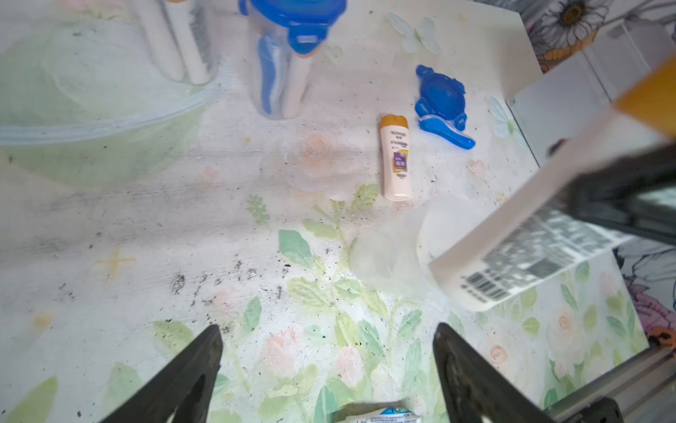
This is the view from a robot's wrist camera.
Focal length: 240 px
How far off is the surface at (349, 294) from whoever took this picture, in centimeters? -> It's roughly 28.7 cm from the lens.
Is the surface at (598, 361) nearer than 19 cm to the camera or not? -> nope
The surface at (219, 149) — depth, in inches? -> Its depth is about 11.1 in.
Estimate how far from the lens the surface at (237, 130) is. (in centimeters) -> I'd estimate 29.6 cm.
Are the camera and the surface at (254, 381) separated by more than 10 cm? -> yep
